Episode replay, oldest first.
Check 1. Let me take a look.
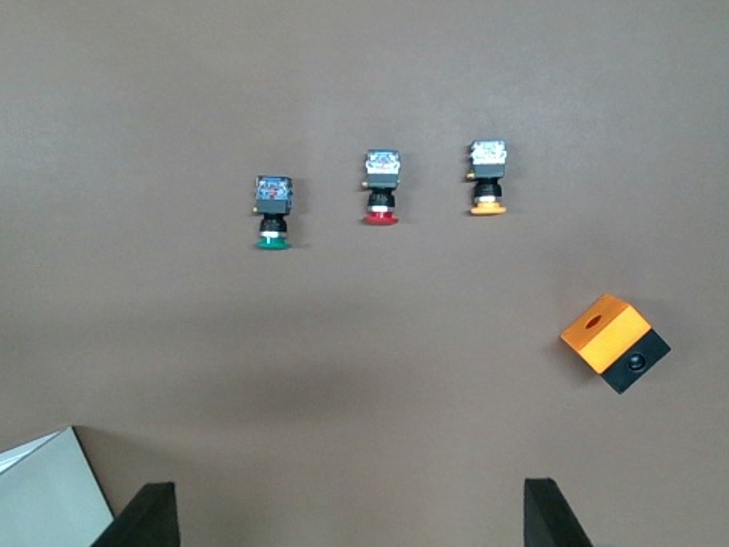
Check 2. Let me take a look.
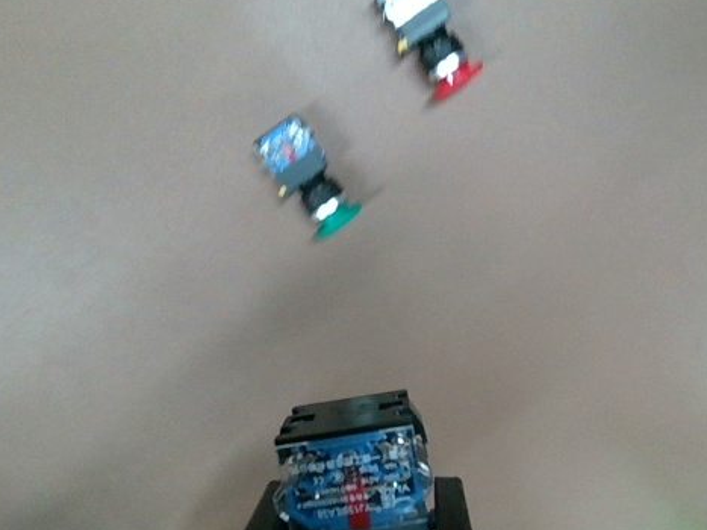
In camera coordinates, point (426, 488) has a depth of 0.140 m.
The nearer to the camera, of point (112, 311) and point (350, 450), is point (350, 450).
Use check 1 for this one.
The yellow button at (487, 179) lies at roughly 0.634 m from the camera.
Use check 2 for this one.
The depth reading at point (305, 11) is 0.393 m.
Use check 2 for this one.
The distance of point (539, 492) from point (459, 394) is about 0.129 m.
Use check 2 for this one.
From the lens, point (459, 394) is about 0.473 m away.
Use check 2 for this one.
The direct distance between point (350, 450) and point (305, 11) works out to 0.329 m.
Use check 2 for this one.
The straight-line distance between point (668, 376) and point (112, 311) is 0.451 m.
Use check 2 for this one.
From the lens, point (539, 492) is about 0.502 m away.
